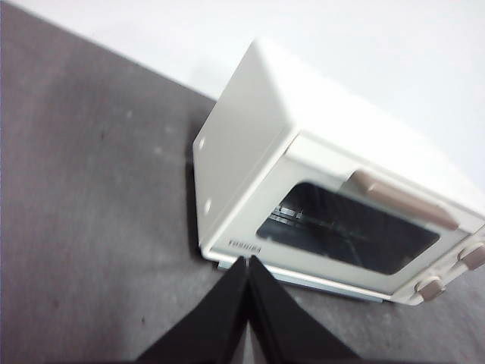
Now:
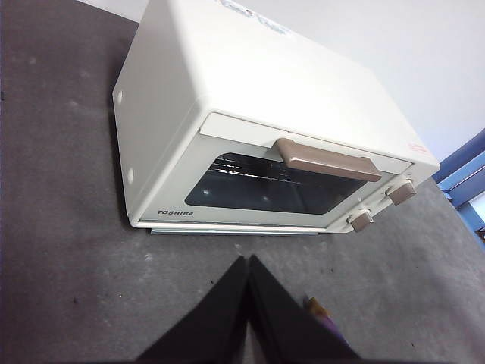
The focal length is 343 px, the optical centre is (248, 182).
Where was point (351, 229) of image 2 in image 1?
[419, 300]
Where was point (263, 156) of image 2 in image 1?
[337, 190]
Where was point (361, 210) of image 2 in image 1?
[430, 276]
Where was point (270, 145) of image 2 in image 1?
[346, 178]
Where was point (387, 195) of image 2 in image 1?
[460, 259]
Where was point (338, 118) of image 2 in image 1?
[411, 166]
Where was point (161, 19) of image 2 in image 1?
[250, 75]
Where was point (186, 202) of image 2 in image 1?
[257, 233]
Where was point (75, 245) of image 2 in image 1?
[148, 267]
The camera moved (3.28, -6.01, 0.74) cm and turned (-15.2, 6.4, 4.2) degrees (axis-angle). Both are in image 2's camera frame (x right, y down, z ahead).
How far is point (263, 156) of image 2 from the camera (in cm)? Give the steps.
In image 1: (337, 190)
Lens distortion: small
Without the rotation = (337, 190) rotated by (15.2, -6.4, -4.2) degrees = (296, 93)
Disparity in y = 93 - 156 = -63 px
Pixels from centre = 93 - 182 = -89 px
Depth = (focal length * move down - pixels from centre * move ahead) / disparity = (343 * (-6.01) - (-89) * 0.74) / (-63) = (-2061.43 - (-65.86)) / (-63) = -1995.57 / (-63) = 31.7 cm
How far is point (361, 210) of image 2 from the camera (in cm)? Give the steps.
In image 1: (430, 276)
Lens distortion: small
Without the rotation = (430, 276) rotated by (15.2, -6.4, -4.2) degrees = (381, 169)
Disparity in y = 169 - 210 = -41 px
Pixels from centre = 169 - 182 = -13 px
Depth = (focal length * move down - pixels from centre * move ahead) / disparity = (343 * (-6.01) - (-13) * 0.74) / (-41) = (-2061.43 - (-9.62)) / (-41) = -2051.81 / (-41) = 50.0 cm
